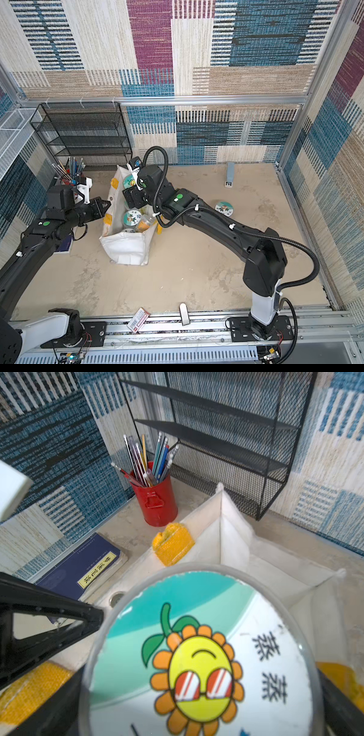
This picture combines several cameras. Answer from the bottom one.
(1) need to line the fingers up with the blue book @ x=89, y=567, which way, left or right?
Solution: Left
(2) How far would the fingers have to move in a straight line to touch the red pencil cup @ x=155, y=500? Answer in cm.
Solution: Approx. 42.6 centimeters
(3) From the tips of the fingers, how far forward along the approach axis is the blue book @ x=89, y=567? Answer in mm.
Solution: Approx. 337 millimeters
